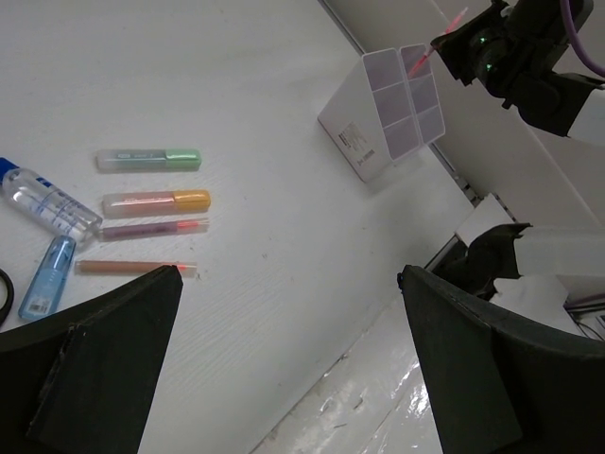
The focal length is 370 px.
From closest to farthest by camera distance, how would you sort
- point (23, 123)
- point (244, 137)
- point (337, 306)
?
1. point (23, 123)
2. point (337, 306)
3. point (244, 137)

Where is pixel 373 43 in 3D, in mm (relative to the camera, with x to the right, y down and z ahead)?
(151, -416, 812)

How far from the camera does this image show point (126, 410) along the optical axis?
106 mm

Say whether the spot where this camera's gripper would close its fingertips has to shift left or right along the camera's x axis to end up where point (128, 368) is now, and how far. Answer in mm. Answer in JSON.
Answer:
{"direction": "left", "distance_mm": 46}

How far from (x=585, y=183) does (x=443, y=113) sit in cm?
29.6

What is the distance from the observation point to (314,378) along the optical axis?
44.1 centimetres

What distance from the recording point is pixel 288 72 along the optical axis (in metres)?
0.634

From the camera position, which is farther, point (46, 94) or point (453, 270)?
point (453, 270)

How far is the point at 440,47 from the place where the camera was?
20.51 inches

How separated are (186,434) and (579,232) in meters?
0.502

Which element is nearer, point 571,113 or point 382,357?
point 571,113

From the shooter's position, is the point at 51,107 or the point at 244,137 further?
the point at 244,137

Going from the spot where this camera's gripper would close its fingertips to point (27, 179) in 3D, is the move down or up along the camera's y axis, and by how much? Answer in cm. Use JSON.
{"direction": "up", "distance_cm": 6.6}

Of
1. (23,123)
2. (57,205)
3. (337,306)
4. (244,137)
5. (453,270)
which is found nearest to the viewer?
(57,205)

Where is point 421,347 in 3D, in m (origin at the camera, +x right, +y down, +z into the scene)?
(0.041, 0.041, 0.132)

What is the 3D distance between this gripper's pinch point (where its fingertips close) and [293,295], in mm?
328

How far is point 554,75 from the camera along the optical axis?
0.405 m

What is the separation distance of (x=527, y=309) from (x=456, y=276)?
25.3cm

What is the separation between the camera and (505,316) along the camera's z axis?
0.091 metres

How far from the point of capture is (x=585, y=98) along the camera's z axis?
0.386 m

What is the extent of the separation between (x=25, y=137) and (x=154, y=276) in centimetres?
37.1

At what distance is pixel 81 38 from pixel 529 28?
1.759ft

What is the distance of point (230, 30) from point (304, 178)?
0.282 meters

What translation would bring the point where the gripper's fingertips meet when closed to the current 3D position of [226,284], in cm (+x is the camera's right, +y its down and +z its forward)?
(-8.6, 4.4, 28.2)

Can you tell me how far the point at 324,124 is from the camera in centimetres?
62.1

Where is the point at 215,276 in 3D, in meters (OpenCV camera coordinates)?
(-0.104, 0.051, 0.428)

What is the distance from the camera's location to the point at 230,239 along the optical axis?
45.6 cm
